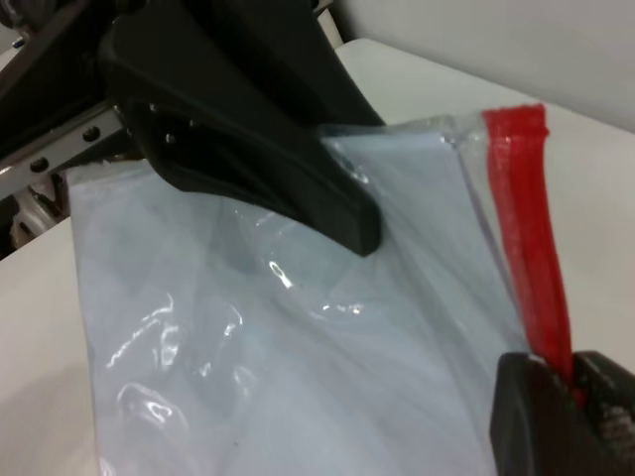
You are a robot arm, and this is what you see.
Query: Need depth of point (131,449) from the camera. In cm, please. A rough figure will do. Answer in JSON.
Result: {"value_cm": 35}
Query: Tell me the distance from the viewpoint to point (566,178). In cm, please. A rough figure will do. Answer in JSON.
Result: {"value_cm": 35}
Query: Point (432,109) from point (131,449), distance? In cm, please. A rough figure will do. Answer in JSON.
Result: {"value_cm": 33}
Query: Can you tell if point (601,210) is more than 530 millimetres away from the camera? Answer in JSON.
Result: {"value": false}
